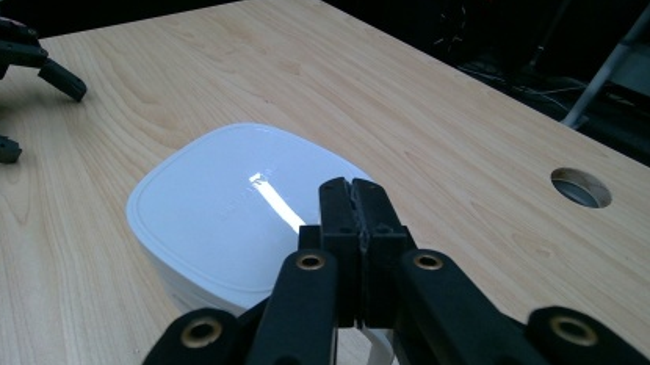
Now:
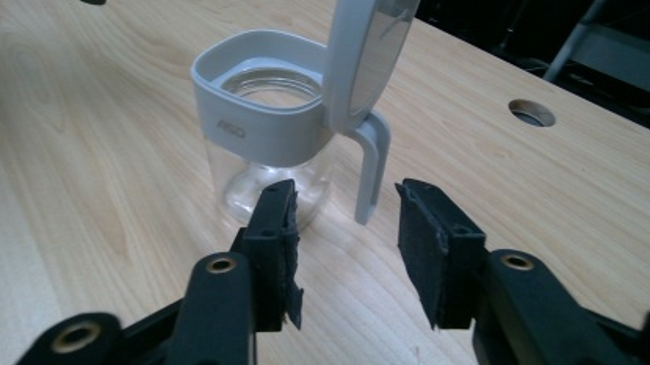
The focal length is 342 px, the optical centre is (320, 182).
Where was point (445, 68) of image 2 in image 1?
[474, 126]
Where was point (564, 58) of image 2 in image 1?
[603, 80]
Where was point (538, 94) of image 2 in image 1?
[587, 161]
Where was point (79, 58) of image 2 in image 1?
[62, 123]
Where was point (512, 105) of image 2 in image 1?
[555, 174]
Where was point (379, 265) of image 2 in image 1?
out of view
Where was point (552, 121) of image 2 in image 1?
[606, 198]
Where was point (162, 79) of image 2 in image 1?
[148, 148]
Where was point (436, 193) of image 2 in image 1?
on the gripper
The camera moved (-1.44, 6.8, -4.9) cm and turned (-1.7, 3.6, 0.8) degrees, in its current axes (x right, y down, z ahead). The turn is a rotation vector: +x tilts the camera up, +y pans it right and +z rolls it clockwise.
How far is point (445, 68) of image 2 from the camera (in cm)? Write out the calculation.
Match in image 1: (474, 126)
Lens distortion: small
With the camera's turn undone = (474, 126) rotated by (1.7, -3.6, -0.8) degrees = (449, 115)
Shift in y = 115 - 68 = 47 px
Pixels from centre = 115 - 182 = -67 px
Depth = (focal length · move down - pixels from centre · move ahead) / shift = (342 · 6.8 - (-67) · (-4.9)) / 47 = (2325.6 - 328.3) / 47 = 1997.3 / 47 = 42.5 cm
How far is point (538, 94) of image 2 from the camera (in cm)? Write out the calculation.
Match in image 1: (587, 161)
Lens distortion: small
With the camera's turn undone = (587, 161) rotated by (1.7, -3.6, -0.8) degrees = (554, 149)
Shift in y = 149 - 94 = 55 px
Pixels from centre = 149 - 182 = -33 px
Depth = (focal length · move down - pixels from centre · move ahead) / shift = (342 · 6.8 - (-33) · (-4.9)) / 55 = (2325.6 - 161.7) / 55 = 2163.9 / 55 = 39.3 cm
